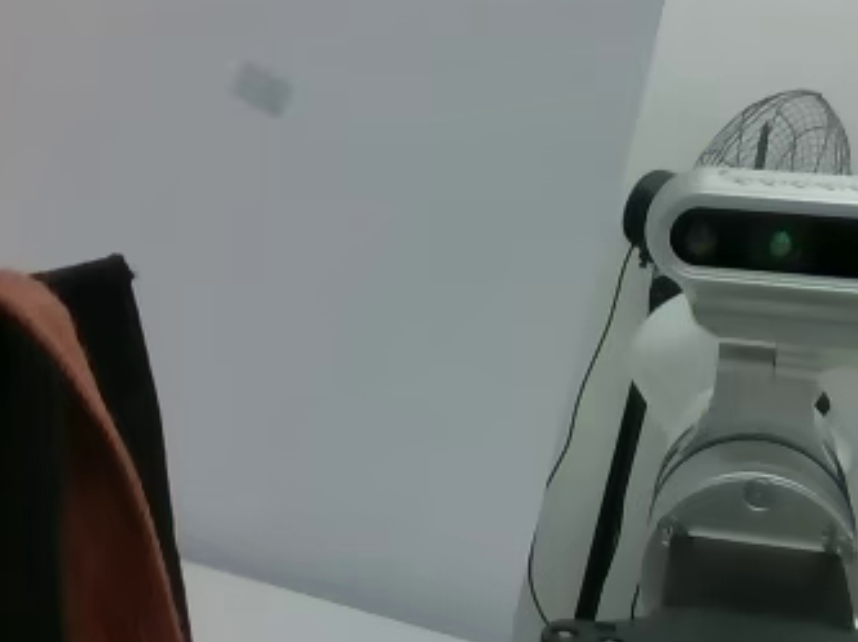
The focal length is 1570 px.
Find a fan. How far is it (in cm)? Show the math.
Pixel: (794, 130)
Opposite edges: (724, 126), (845, 134)
Size in pixels = sqrt((845 - 724)^2 + (134 - 126)^2) = 121 px
Physical size ≈ 18.4 cm
Depth = focal length * physical size / size in pixels = 1570 * 18.4 / 121 = 238.7 cm
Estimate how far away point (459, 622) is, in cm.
86.2
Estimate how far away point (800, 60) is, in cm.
244.9
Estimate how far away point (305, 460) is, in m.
0.86
